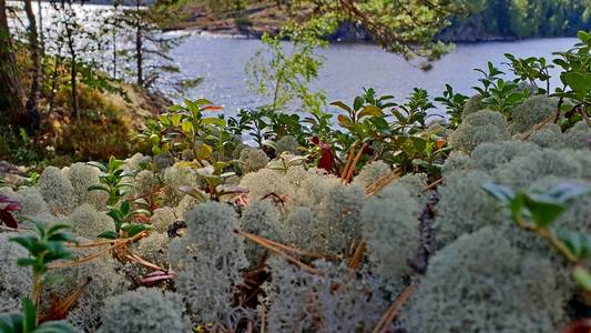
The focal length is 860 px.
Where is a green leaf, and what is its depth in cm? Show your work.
Location: (543, 211)
Edge pixels: (525, 204), (559, 215)
Apparent size = √((559 - 525)² + (215 - 204)²) = 36 px
True size ≈ 1.2 cm
Depth = focal length × true size / apparent size = 860 × 1.2 / 36 = 28.7 cm
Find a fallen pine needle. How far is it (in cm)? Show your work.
Location: (279, 252)
Edge pixels: (236, 230), (321, 274)
Apparent size = √((321 - 236)² + (274 - 230)²) = 96 px
True size ≈ 4.1 cm
Depth = focal length × true size / apparent size = 860 × 4.1 / 96 = 36.7 cm
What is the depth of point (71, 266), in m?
0.407
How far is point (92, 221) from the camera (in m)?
0.472
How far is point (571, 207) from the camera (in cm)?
30.8
